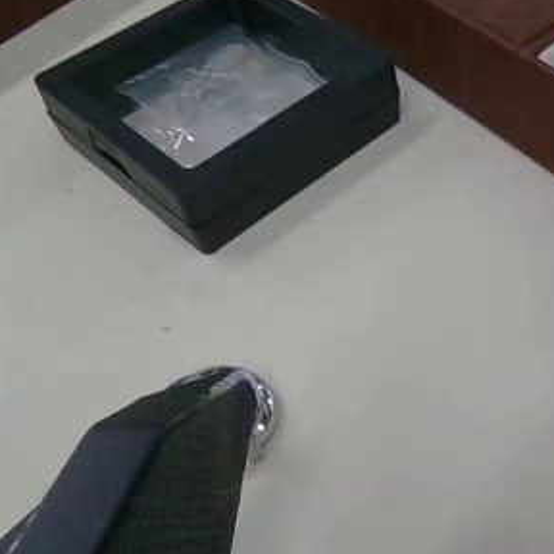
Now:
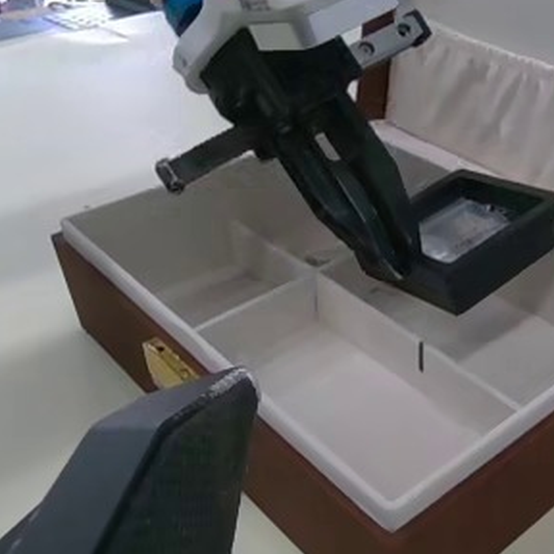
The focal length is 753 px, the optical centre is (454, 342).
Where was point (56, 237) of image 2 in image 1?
out of view
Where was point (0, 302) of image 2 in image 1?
out of view
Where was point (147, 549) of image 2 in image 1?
on the gripper
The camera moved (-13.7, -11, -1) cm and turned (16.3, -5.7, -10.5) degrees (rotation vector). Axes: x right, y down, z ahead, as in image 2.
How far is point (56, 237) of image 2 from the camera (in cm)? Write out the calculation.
Match in image 1: out of view, so can't triangulate
Depth: about 32.1 cm
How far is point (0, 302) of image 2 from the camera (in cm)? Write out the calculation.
Match in image 1: out of view, so can't triangulate
Depth: about 36.5 cm
